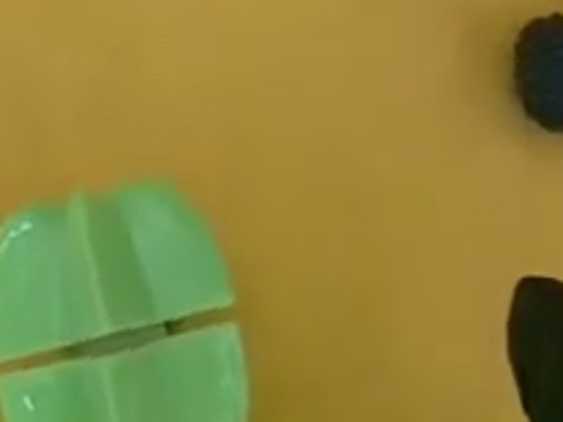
Operator: Say how much deeper pixel (x=368, y=55) sits than the green star fruit seen at (x=121, y=379). In cm, please.
Robot: 4.5
Operator: Is pixel (x=539, y=34) located more distant from the camera compared to pixel (x=199, y=292)?
Robot: yes
Operator: Depth reading at the yellow cloth seen at (x=31, y=23), in cm?
Robot: 21.0
Operator: Can you tell how far pixel (x=382, y=366) is from the camera, in cm?
Robot: 21.1
Operator: From this vantage point, how far off is pixel (x=183, y=85), in cm?
Robot: 21.3
Operator: Camera-to-pixel (x=191, y=230) range, in cm?
Robot: 18.7
Operator: What is the distance between the camera and pixel (x=96, y=36), in cm?
Robot: 21.2
